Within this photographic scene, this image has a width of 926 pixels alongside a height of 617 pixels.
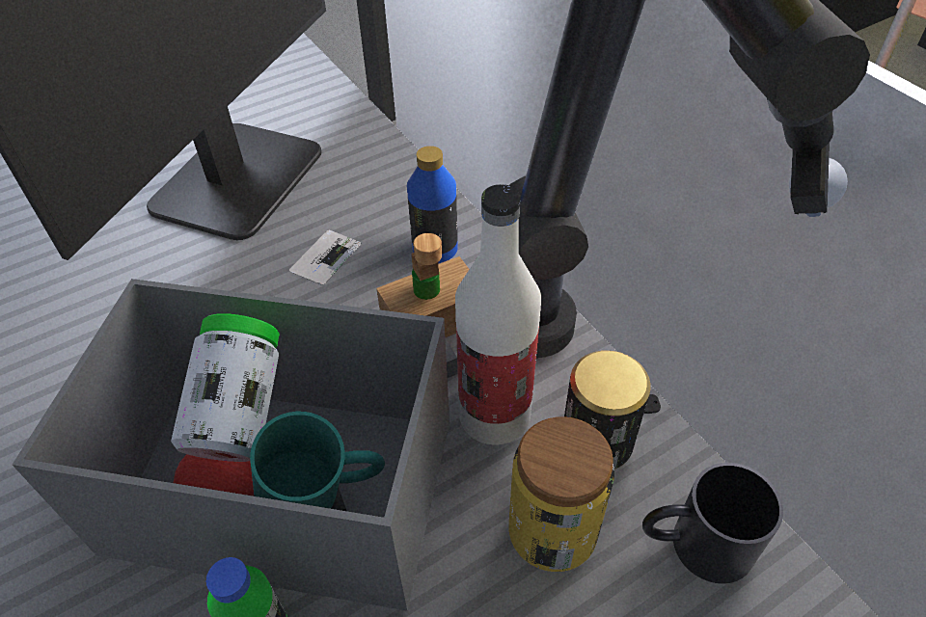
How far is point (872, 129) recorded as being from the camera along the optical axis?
2.555ft

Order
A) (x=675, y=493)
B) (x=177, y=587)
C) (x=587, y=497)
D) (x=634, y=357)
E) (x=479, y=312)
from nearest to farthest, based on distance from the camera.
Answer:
(x=587, y=497)
(x=479, y=312)
(x=177, y=587)
(x=675, y=493)
(x=634, y=357)

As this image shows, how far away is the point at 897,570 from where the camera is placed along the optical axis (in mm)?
1020

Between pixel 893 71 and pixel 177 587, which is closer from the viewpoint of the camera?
pixel 177 587

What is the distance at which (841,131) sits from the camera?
2.660ft

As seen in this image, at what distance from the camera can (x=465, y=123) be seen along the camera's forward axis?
1569 mm

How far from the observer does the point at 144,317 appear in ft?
2.389

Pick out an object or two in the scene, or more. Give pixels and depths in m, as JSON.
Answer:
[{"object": "bottle", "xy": [497, 327], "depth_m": 0.639}, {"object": "cylinder", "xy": [427, 249], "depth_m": 0.794}]

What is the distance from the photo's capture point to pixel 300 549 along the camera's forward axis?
0.605 meters

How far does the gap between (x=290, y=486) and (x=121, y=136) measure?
448 millimetres

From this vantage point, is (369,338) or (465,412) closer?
(369,338)

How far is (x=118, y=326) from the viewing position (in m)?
0.687

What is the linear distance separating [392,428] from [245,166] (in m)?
0.495

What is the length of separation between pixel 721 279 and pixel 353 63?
2.156 m

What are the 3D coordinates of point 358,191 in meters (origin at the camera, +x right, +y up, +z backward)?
(-0.146, 0.163, -1.051)

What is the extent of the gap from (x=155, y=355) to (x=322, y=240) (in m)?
0.293

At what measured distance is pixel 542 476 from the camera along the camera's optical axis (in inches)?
23.60

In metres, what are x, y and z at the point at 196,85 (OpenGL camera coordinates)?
(-0.328, 0.274, -0.926)
